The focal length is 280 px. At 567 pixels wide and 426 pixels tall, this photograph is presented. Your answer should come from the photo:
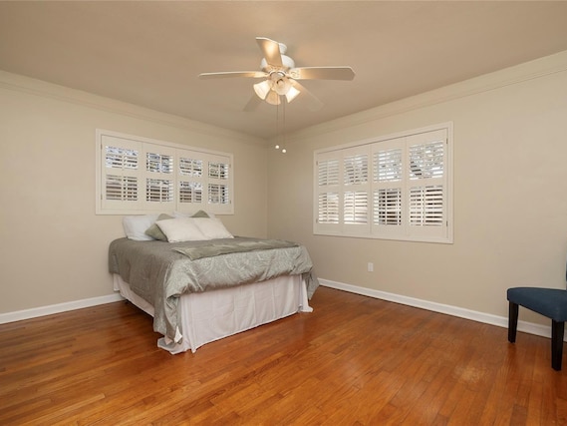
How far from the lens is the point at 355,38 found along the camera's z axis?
2274 mm

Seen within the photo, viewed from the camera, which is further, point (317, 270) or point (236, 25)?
point (317, 270)

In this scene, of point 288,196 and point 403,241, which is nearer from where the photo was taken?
point 403,241

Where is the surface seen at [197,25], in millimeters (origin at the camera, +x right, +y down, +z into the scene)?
(-645, -1413, 2143)

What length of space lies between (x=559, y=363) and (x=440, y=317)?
108 cm

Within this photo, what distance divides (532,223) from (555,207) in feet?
0.73

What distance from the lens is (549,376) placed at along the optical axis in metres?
1.93

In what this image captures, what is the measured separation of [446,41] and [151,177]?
3668 millimetres

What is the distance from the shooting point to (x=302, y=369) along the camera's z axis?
2049mm

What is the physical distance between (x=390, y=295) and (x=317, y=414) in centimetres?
234

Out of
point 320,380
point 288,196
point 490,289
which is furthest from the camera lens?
point 288,196

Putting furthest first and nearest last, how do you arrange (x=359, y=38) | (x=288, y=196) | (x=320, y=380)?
(x=288, y=196), (x=359, y=38), (x=320, y=380)

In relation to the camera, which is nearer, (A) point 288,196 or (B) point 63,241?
(B) point 63,241

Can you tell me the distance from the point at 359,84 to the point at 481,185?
167 centimetres

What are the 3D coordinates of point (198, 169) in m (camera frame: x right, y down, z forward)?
(-1.32, -0.68, 4.43)

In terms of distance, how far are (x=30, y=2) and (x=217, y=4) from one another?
1.26 metres

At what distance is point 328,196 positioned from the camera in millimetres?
4367

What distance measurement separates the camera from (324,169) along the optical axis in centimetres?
441

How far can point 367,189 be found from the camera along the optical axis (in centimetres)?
388

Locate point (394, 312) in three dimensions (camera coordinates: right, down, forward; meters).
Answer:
(1.26, 1.13, 3.20)

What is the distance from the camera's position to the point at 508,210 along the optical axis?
2.76 m

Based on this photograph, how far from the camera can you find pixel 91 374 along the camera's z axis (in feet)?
6.52

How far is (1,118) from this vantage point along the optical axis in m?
2.90
